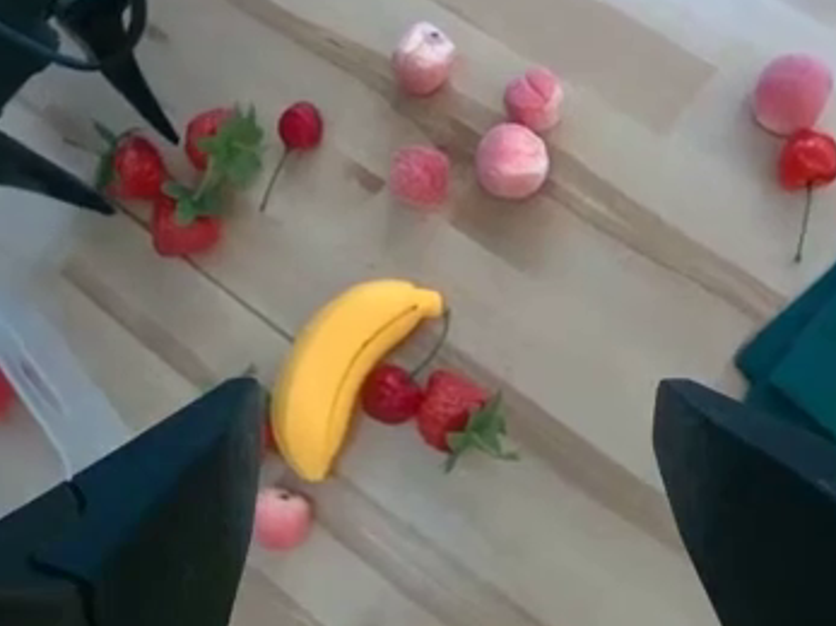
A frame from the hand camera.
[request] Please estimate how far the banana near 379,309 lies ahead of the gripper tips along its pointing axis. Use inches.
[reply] 8.4
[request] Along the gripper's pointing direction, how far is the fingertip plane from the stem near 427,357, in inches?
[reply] 8.8
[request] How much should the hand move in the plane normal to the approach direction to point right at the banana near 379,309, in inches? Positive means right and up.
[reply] [-0.9, -2.9]
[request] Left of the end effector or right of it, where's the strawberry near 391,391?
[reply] left
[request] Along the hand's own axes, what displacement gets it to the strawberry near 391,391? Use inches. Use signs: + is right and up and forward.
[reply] [-0.7, -4.2, 7.9]
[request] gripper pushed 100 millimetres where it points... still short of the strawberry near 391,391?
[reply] yes
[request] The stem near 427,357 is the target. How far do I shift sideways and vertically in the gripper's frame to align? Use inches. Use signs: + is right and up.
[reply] [-0.1, -4.0]
